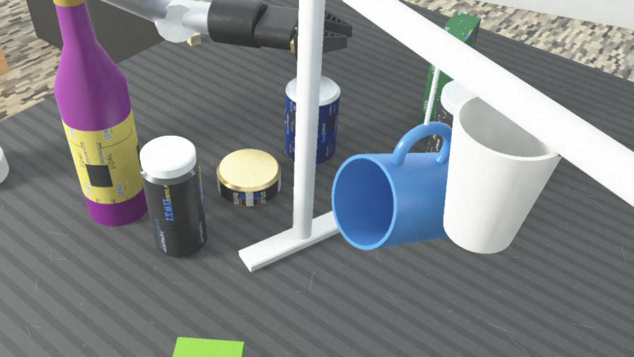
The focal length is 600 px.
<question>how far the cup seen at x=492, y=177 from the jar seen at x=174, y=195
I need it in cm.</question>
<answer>It's about 38.3 centimeters.</answer>
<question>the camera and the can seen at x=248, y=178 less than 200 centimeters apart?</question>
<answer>Yes</answer>
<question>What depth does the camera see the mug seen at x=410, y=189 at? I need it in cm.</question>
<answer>Looks like 45.7 centimeters.</answer>
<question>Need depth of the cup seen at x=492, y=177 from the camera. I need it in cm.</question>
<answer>That's 36.9 centimeters.</answer>
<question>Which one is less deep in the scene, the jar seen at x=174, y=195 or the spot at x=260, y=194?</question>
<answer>Closer: the jar seen at x=174, y=195</answer>
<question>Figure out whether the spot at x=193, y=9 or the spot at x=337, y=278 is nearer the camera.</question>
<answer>The spot at x=337, y=278 sits closer.</answer>
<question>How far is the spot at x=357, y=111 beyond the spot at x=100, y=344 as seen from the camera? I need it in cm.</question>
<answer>Around 33.3 centimeters, I think.</answer>
